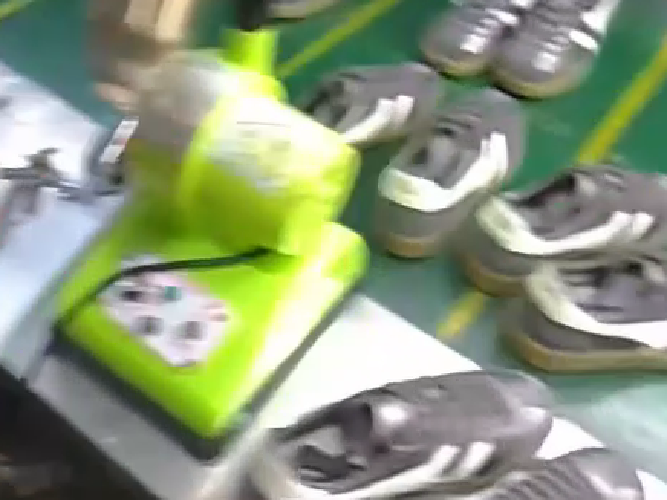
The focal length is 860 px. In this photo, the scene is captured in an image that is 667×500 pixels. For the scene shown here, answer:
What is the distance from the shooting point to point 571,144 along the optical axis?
1.013 m

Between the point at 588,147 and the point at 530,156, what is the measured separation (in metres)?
0.073

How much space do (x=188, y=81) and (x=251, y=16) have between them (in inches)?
2.74

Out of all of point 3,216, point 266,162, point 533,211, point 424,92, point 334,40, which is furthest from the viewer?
point 334,40

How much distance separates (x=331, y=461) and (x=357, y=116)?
37.9cm

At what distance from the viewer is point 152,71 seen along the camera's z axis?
476 mm

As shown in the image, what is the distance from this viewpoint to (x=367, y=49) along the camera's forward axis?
1.129 m

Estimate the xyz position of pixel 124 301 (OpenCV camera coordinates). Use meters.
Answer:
(-0.169, 0.042, 0.686)

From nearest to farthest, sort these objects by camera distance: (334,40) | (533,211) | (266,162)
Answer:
(266,162) → (533,211) → (334,40)

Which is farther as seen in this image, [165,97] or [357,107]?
[357,107]

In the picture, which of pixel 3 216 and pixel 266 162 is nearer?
pixel 266 162

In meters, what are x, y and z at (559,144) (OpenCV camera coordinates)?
(0.256, -0.123, 1.009)

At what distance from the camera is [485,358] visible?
0.840 m

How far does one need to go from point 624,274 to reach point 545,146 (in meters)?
0.246

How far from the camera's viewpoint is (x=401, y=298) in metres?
0.943

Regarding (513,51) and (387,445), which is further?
(513,51)

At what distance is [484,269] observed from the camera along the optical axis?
870 millimetres

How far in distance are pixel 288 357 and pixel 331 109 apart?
30.8cm

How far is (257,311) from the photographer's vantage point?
27.33 inches

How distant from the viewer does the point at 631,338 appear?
80.4 cm

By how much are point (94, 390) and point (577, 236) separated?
467 millimetres

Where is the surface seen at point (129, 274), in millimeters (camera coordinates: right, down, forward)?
(-166, 20, 686)

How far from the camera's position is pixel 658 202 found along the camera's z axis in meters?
0.915
